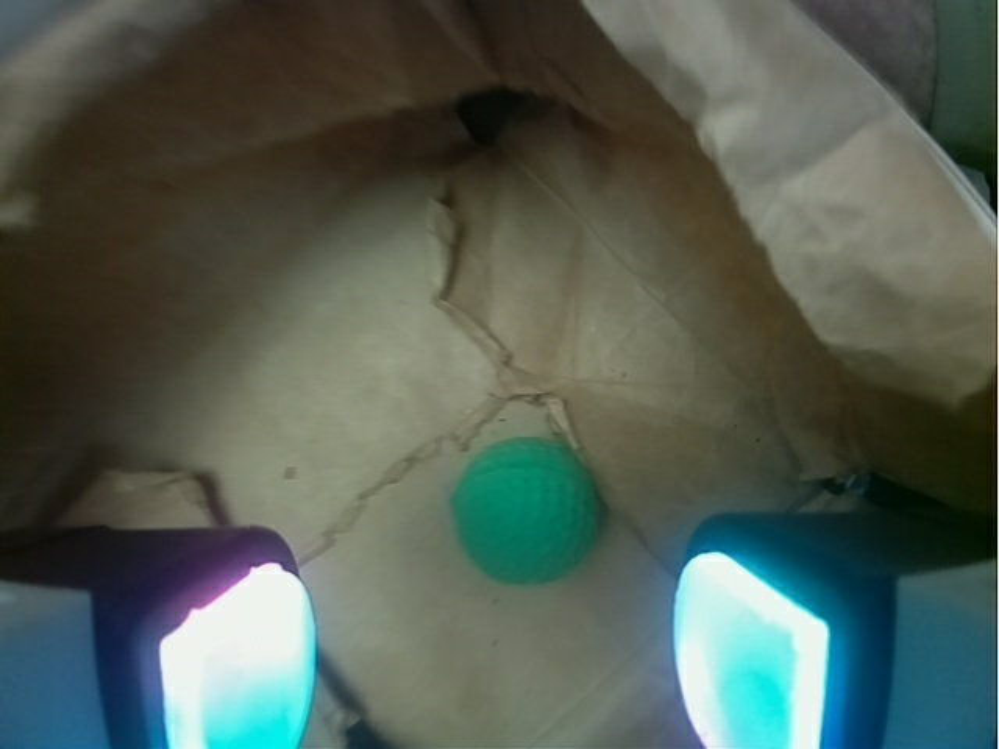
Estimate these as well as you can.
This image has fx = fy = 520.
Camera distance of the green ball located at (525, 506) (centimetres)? 13.0 centimetres
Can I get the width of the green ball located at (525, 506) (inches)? 1.5 inches
